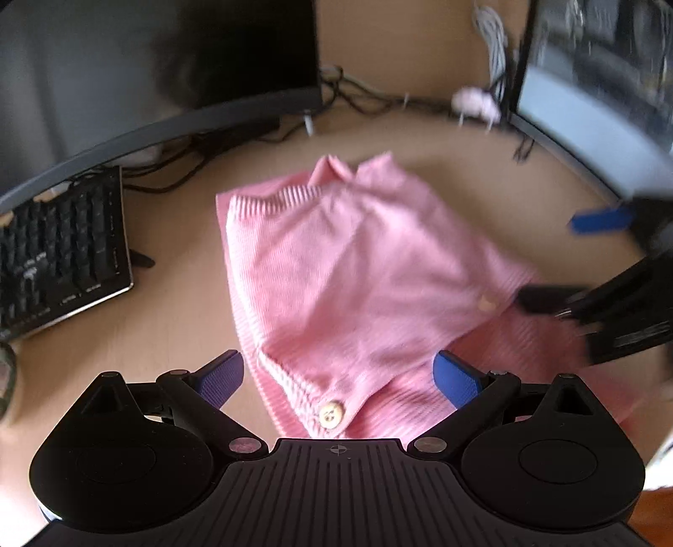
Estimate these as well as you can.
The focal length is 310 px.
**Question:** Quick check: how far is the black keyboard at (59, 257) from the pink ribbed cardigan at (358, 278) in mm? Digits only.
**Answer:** 242

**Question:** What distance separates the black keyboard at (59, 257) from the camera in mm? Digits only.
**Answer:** 193

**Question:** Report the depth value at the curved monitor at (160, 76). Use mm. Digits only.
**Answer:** 162

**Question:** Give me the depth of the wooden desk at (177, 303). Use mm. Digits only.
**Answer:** 216

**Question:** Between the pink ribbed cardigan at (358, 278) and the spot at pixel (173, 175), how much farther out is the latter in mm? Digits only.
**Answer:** 119

